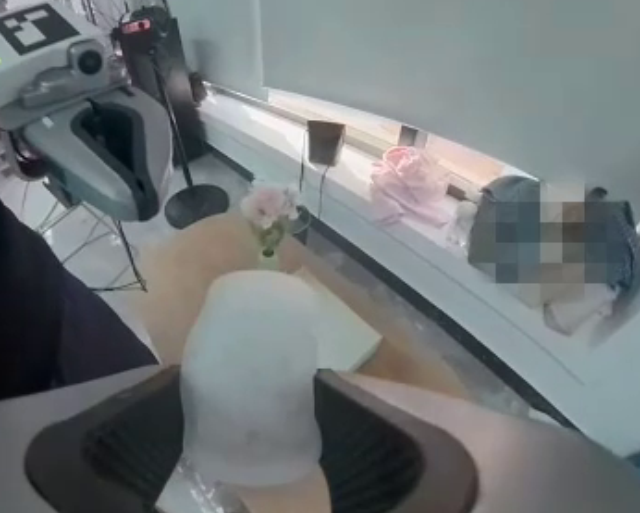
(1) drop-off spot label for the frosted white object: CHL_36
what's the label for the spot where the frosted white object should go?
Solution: the frosted white object should go to the spot labelled CHL_36.
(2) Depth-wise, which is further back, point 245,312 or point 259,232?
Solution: point 259,232
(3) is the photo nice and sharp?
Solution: no, it's a bit soft and blurry
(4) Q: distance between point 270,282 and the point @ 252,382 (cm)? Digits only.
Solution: 3.5
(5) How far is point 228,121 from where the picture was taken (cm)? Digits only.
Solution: 160.3
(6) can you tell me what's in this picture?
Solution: a gripper's dark jaws are around a frosted white object above a round wooden-looking table with pink flowers in a small vase, next to a white window ledge with a pink rose-like thing on it and a grey device on a stand off to the left.
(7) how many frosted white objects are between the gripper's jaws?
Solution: just one
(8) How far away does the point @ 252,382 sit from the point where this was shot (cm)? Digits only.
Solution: 8.1
